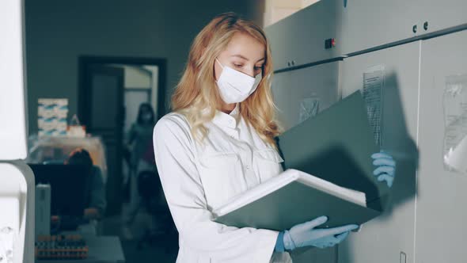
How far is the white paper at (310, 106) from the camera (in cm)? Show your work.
Edges: (314, 93), (299, 122)
Physical span ≈ 14.5 cm
Span in pixels = √((314 − 299)² + (122 − 93)²) = 33 px
Focal length ≈ 550 px
Distance = focal length × physical span ÷ span in pixels = 550 × 14.5 ÷ 33 = 241.7 cm
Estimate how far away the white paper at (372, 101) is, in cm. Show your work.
Edges: (380, 65), (377, 144)
Physical span ≈ 26.3 cm
Span in pixels = √((380 − 377)² + (144 − 65)²) = 79 px
Distance = focal length × physical span ÷ span in pixels = 550 × 26.3 ÷ 79 = 183.1 cm
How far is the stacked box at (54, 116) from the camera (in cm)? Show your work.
Edges: (53, 98), (53, 135)
Physical span ≈ 35.0 cm
Span in pixels = 135 − 98 = 37 px
Distance = focal length × physical span ÷ span in pixels = 550 × 35.0 ÷ 37 = 520.3 cm
